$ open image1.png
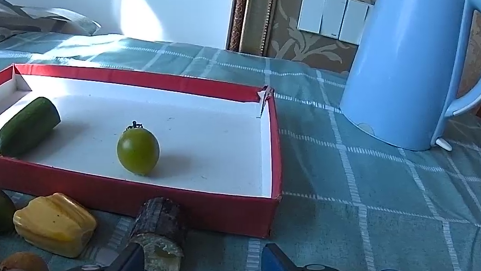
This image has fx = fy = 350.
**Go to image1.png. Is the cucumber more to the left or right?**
left

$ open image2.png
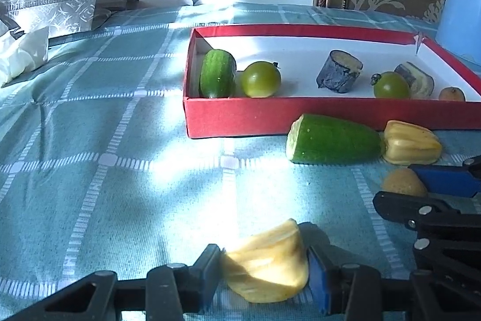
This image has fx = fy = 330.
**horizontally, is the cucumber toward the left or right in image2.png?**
right

